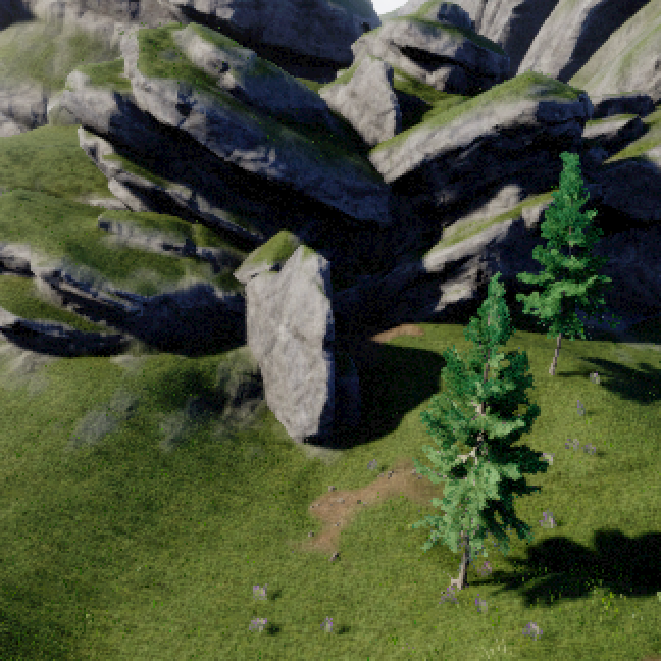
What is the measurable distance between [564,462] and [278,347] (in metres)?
15.0

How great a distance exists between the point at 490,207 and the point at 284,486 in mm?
18331

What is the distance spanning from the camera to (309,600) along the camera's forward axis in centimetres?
2343

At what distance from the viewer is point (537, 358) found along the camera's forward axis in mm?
32499

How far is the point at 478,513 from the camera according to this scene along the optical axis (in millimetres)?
18475

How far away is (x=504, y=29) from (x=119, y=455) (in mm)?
58957

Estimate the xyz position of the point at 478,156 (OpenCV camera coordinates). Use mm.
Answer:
(8026, -9314, 34166)

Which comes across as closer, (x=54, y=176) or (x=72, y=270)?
(x=72, y=270)

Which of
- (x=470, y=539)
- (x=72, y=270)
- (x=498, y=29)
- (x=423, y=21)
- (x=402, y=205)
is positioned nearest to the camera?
(x=470, y=539)

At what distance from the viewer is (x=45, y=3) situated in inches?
2422

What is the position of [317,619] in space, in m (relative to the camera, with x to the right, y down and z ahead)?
(-0.33, 9.91, 22.55)

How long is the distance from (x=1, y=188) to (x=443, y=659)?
3802cm

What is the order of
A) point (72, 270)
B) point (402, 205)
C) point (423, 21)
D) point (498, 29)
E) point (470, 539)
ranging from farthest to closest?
point (498, 29) → point (423, 21) → point (402, 205) → point (72, 270) → point (470, 539)

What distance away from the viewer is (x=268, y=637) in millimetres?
22175

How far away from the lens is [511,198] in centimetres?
3427

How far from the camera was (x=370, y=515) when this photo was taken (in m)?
26.8

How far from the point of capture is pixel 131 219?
3727 cm

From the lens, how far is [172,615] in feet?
77.8

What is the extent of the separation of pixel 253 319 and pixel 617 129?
24948 millimetres

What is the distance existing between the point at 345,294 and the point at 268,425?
8.84 metres

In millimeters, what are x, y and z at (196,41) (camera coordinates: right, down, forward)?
(-6868, -15435, 36330)

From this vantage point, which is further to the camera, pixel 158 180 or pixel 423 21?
pixel 423 21

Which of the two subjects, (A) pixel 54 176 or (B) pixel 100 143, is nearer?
(B) pixel 100 143
